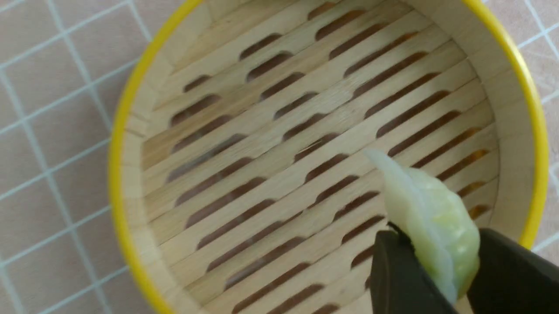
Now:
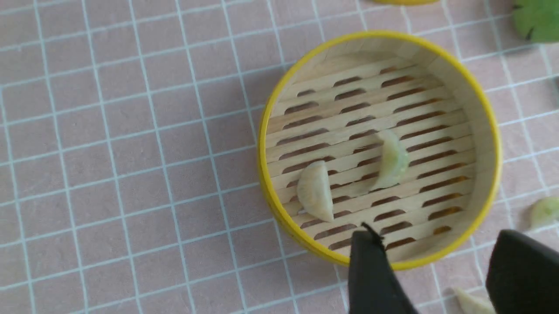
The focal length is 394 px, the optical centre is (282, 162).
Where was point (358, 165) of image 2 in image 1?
[307, 180]
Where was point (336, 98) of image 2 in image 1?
[248, 79]
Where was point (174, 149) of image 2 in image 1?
[14, 233]
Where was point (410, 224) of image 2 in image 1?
hidden
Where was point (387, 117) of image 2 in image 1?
[337, 87]
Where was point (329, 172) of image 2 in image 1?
[262, 205]
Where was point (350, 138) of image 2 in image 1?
[284, 137]
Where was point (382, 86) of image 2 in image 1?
[318, 38]
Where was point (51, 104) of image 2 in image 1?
out of view
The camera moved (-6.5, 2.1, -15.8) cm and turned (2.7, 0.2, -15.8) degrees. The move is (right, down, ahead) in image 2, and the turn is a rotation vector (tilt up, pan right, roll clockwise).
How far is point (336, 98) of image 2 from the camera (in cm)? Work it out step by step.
In image 1: (248, 79)
Lens distortion: small
Without the rotation = (248, 79) rotated by (-2.7, -0.2, 15.8) degrees = (268, 92)
Parallax in x = 268 − 336 = -68 px
Pixels from centre = 268 − 282 = -14 px
Depth = (focal length × move right − pixels from centre × move ahead) / parallax = (394 × (-6.5) − (-14) × (-15.8)) / (-68) = (-2561 − 221.2) / (-68) = -2782.2 / (-68) = 40.9 cm
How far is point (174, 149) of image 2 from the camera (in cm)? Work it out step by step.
In image 1: (14, 233)
Lens distortion: small
Without the rotation = (14, 233) rotated by (-2.7, -0.2, 15.8) degrees = (-1, 176)
Parallax in x = -1 − 174 = -175 px
Pixels from centre = -1 − 282 = -283 px
Depth = (focal length × move right − pixels from centre × move ahead) / parallax = (394 × (-6.5) − (-283) × (-15.8)) / (-175) = (-2561 − 4471.4) / (-175) = -7032.4 / (-175) = 40.2 cm
